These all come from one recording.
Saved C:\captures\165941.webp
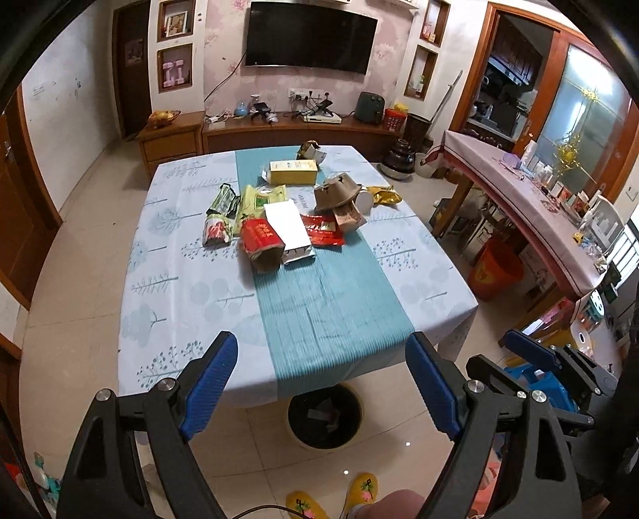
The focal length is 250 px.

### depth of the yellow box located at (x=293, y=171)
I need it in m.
0.539 m.

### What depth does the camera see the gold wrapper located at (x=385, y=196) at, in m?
0.561 m.

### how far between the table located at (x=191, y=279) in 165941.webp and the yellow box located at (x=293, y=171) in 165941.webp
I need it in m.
0.336 m.

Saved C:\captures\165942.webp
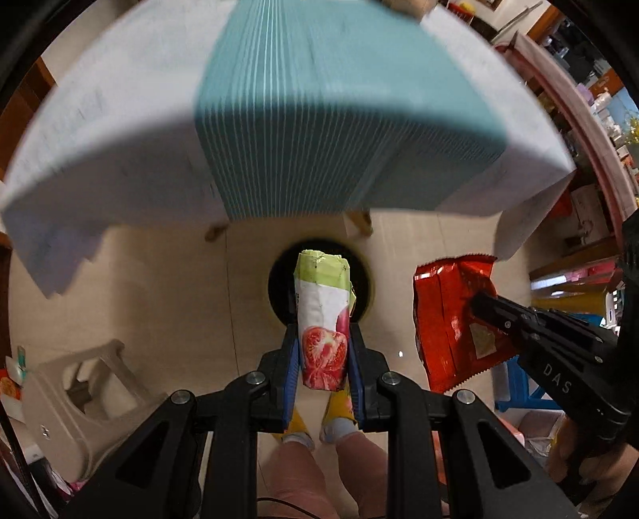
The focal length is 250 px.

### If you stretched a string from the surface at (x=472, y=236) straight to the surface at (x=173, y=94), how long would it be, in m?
1.052 m.

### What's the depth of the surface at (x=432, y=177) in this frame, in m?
0.182 m.

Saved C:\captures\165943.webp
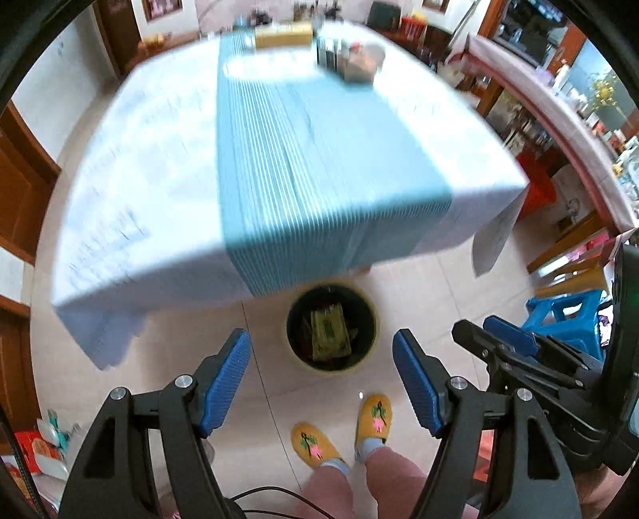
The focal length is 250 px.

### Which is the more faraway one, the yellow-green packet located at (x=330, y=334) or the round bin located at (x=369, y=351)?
The yellow-green packet.

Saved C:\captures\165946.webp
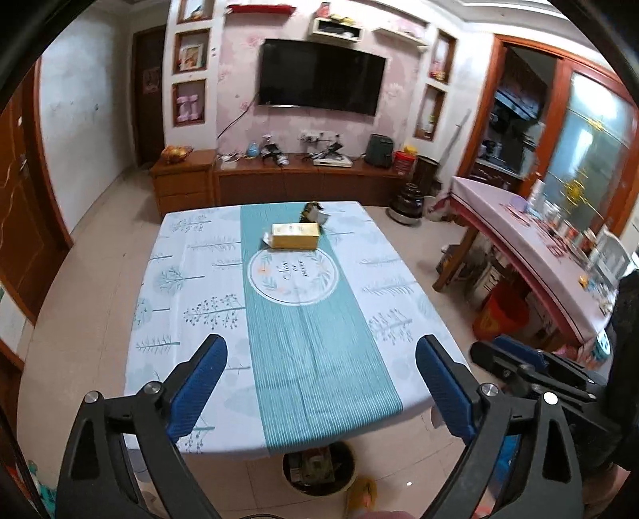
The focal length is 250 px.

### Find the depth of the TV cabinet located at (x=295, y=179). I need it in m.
1.832 m.

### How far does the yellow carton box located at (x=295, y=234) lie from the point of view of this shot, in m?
0.579 m.

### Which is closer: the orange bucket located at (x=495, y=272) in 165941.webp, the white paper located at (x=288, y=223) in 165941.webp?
The white paper.

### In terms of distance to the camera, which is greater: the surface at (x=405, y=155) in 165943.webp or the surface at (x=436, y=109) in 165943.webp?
The surface at (x=436, y=109) in 165943.webp.

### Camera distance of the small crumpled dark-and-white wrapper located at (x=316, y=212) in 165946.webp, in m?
0.631 m.

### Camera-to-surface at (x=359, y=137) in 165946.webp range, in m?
2.095 m.

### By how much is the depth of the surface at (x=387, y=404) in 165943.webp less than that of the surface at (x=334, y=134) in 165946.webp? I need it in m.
1.324 m.

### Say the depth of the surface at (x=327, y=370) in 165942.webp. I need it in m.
0.099 m.

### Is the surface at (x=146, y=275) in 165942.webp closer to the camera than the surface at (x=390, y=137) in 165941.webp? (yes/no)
Yes.

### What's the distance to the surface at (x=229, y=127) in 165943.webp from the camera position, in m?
0.250 m.

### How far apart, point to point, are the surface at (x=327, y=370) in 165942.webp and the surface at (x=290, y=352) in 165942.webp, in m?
0.018 m.

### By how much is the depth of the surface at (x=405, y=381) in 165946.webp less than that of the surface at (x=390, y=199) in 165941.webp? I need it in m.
0.176 m.

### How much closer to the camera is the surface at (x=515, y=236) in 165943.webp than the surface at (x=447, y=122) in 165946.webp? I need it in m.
0.932 m.

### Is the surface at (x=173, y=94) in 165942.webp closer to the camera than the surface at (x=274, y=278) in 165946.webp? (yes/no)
Yes.

